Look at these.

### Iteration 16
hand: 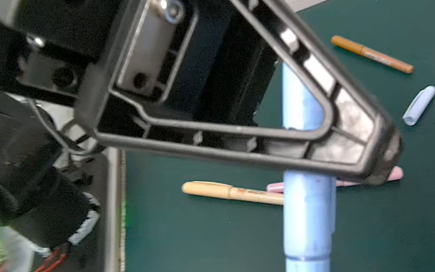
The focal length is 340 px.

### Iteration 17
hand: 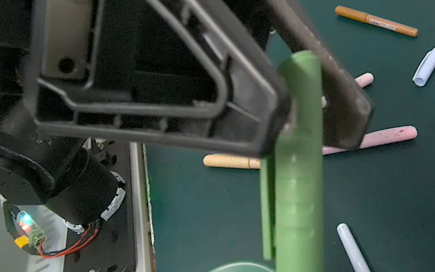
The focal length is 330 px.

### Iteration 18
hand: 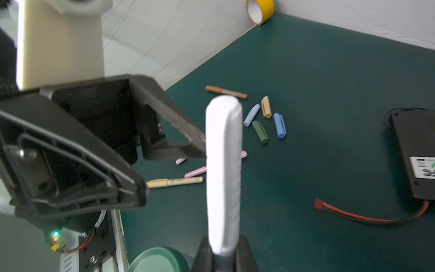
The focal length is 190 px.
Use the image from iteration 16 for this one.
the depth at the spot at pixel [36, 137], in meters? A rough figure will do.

0.34 meters

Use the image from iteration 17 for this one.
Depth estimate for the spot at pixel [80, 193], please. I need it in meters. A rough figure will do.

0.38 meters

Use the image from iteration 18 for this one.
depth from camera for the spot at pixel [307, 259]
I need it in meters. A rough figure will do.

0.27 meters

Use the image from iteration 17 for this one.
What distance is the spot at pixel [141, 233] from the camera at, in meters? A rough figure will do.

0.38 meters

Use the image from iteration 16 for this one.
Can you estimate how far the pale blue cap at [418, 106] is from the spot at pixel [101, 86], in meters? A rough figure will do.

0.35 meters

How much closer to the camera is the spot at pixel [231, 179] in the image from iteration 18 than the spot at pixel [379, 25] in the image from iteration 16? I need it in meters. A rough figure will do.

0.43 meters

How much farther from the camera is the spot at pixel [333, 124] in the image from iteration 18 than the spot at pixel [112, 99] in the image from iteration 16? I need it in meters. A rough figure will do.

0.27 meters

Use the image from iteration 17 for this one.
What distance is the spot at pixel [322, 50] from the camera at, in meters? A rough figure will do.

0.11 meters

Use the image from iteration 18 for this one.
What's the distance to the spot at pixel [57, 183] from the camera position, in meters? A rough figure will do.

0.11 meters

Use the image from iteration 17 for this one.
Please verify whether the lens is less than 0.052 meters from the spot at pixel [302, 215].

no

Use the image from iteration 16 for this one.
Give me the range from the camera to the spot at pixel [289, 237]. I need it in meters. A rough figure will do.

0.08 meters

